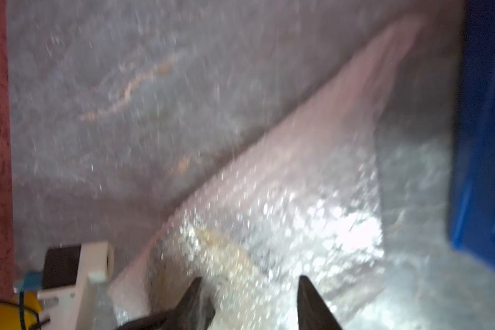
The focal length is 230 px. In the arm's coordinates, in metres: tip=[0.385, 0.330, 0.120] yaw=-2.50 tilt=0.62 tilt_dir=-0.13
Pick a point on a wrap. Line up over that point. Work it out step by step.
Wrap: pixel (296, 208)
Spot straight below the gripper: (308, 221)
Offset right in the image: about -0.011 m
Offset up in the image: about 0.009 m
Image right, in the arm's axes = (cos(yaw), sin(yaw)) = (cos(-2.50), sin(-2.50)) = (-0.801, -0.598)
Image up, in the arm's axes = (-sin(yaw), cos(yaw)) = (0.598, -0.801)
Move = offset right * image right + offset up * image up = -0.011 * (-0.801, -0.598) + 0.009 * (0.598, -0.801) = (0.014, -0.001) m
Target = tip + move = (0.385, 0.330) + (0.014, -0.001) = (0.399, 0.329) m
Length of the move = sqrt(0.014^2 + (-0.001)^2) = 0.014 m
Lined up to begin with (within 0.02 m)? 0.014 < 0.02, so yes
